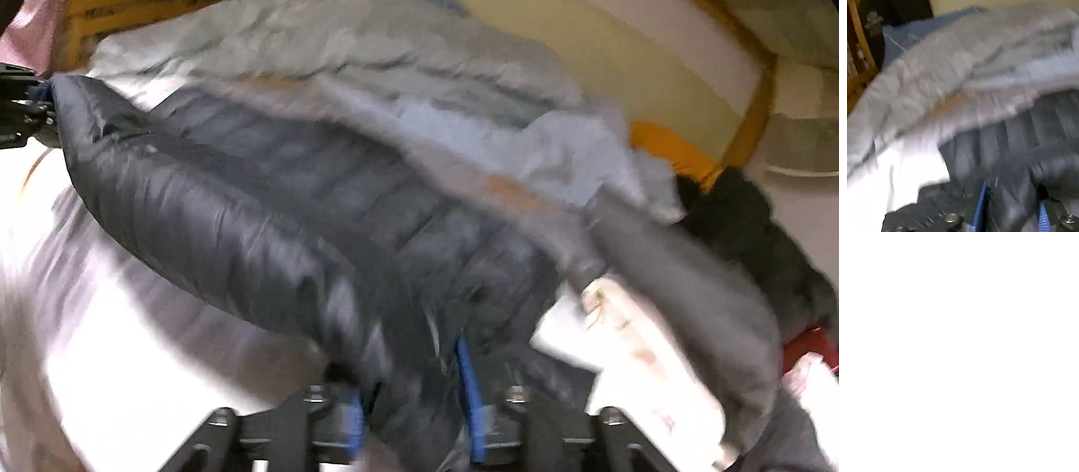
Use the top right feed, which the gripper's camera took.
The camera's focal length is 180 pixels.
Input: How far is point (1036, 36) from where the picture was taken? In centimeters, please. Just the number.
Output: 66.5
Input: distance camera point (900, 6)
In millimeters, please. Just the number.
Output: 939
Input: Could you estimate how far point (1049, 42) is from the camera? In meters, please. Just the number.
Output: 0.666
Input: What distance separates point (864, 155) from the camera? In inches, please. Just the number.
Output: 20.2
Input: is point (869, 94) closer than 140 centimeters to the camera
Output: Yes
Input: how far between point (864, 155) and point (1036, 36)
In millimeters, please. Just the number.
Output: 800
